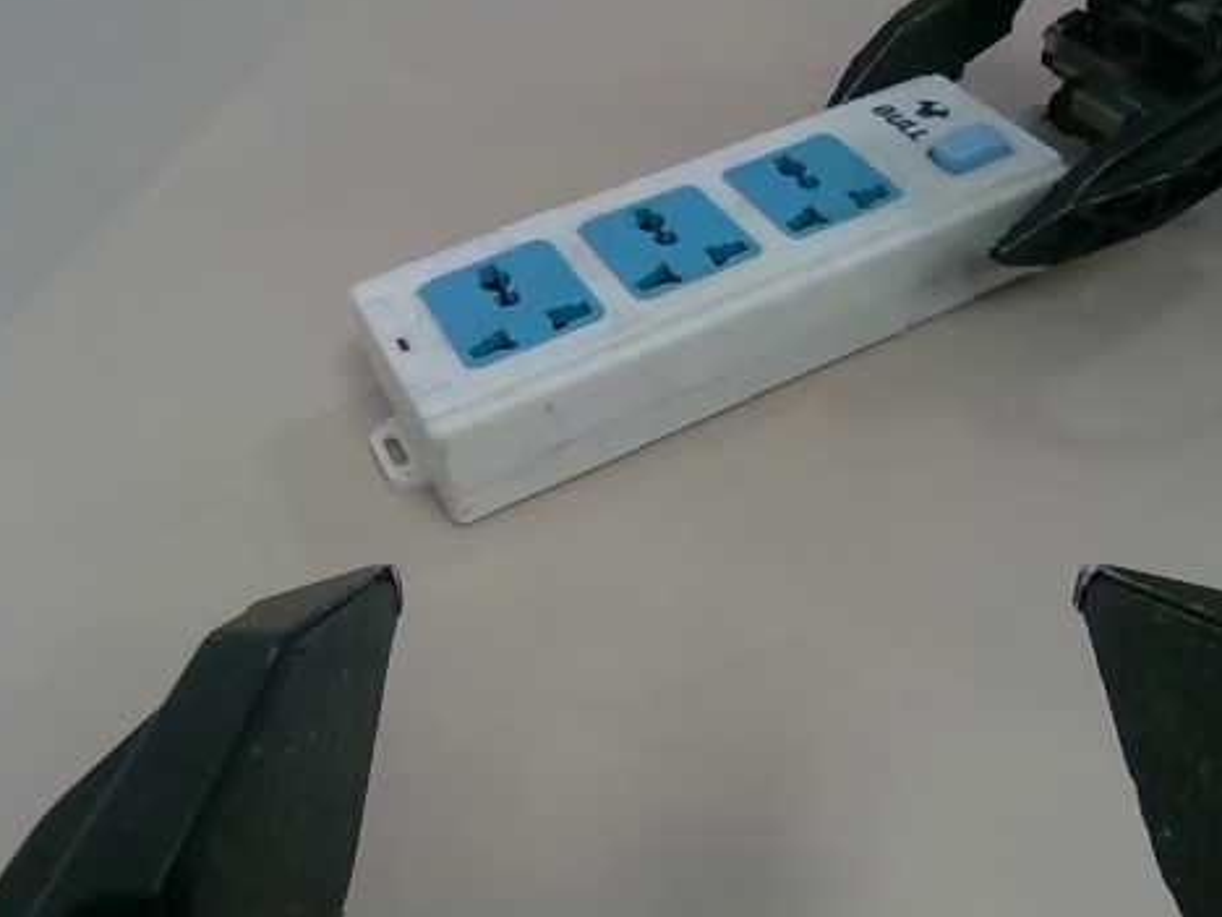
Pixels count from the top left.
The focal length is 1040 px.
The object referred to as the strip near [693, 291] is roughly 0.169 meters long.
For the strip near [693, 291], the width is 0.060 meters.
In camera coordinates, the strip near [693, 291] has a depth of 0.229 meters.
